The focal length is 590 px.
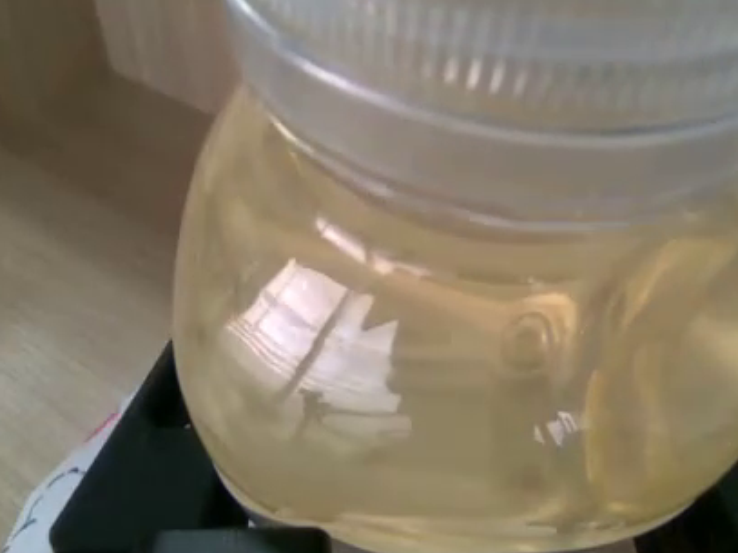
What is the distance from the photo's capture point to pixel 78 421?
0.38 metres

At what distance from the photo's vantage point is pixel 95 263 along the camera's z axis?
475 millimetres

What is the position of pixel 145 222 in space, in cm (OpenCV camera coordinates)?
(-19.4, -4.7, 51.2)

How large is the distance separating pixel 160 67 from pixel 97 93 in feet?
0.31

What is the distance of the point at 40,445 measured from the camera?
369 mm

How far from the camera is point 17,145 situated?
0.57 metres

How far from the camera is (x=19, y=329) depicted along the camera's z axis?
1.400ft

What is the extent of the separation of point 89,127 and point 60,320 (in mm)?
253

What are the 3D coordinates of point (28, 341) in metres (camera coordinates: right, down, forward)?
(-0.245, 0.047, 0.420)

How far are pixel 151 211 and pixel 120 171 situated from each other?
2.68 inches

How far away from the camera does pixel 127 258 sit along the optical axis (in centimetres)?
48.1

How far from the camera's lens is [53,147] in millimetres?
573

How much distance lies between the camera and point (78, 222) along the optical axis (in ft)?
1.66

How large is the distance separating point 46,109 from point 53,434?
38.0cm

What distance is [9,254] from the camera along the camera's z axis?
18.69 inches

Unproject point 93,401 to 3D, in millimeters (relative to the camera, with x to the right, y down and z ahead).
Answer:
(-184, 84, 392)
